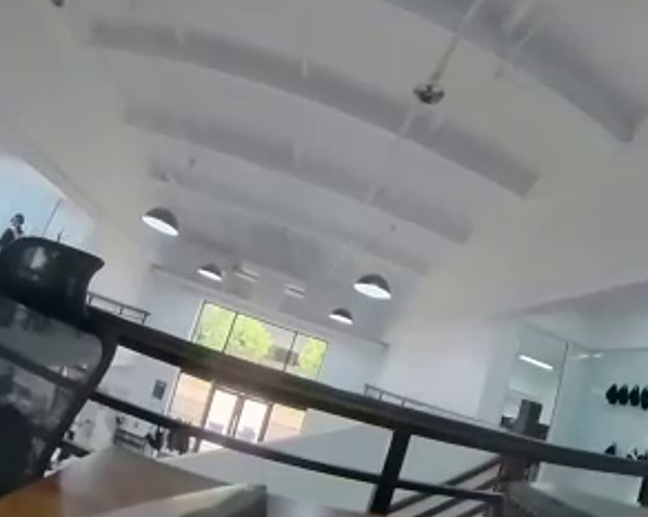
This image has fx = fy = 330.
Query: Where along the depth axis is pixel (387,138), counting from the camera? Roughly is fine. Say it as you would aloud.
Result: Thirteen feet.
Query: Depth-wise, how much farther is pixel (436,174) than pixel (398,116)? Roughly is fine. Say it as you would aloud.
Result: Two feet.
Query: Need the closer of pixel (507,63) and pixel (154,109) to the camera.
Result: Pixel (507,63).
Query: What's the depth of pixel (551,424) in this frame? Roughly is fine. Say it as you would aloud.
Result: Twelve feet.
Query: What's the camera depth reading for pixel (620,249)? Roughly is fine. Say it as you would aloud.
Result: Seven feet.
Query: Taking depth into account, what's the distance between pixel (551,424) and pixel (398,116)? Roughly is fine. Say it as you would aloud.
Result: Fifteen feet.
